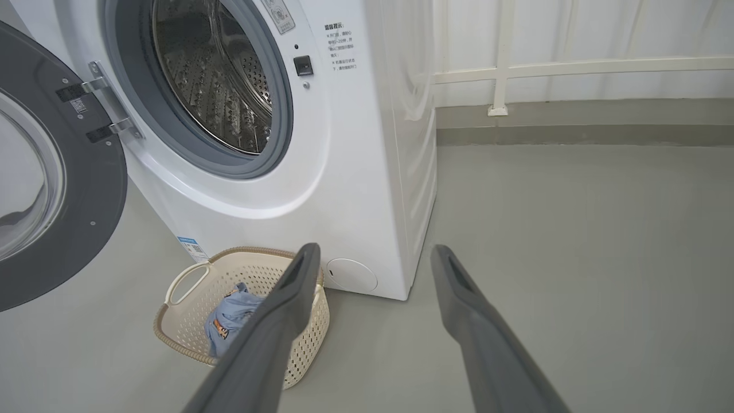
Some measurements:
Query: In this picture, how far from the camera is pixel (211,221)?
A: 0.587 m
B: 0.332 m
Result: A
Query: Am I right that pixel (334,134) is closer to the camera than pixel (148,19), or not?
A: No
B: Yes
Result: B
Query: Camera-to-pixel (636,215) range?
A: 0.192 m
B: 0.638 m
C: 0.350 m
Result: B
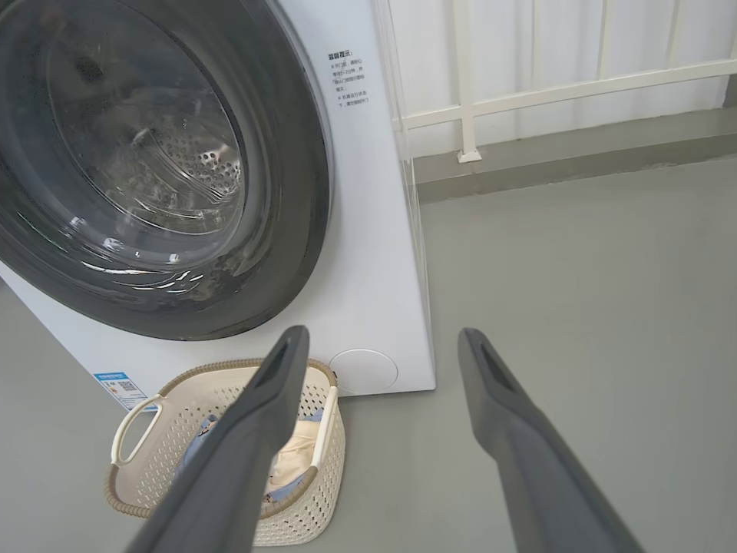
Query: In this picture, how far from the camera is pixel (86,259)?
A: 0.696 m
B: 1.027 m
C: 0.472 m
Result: C
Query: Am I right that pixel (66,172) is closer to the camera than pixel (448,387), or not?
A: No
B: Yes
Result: B
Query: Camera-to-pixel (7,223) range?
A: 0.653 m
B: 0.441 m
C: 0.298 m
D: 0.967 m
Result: B
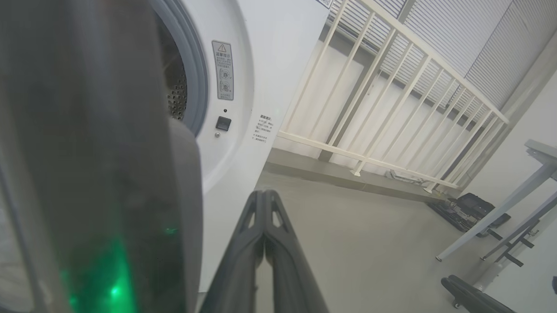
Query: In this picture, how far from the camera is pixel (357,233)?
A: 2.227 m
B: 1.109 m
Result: B
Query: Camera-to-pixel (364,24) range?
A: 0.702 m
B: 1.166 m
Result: B
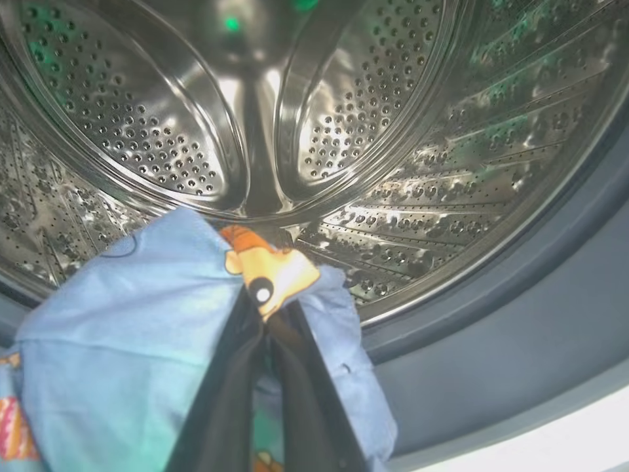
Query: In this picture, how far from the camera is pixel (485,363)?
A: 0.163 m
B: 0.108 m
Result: A
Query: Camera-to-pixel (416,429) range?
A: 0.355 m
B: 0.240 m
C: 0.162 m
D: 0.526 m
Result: C
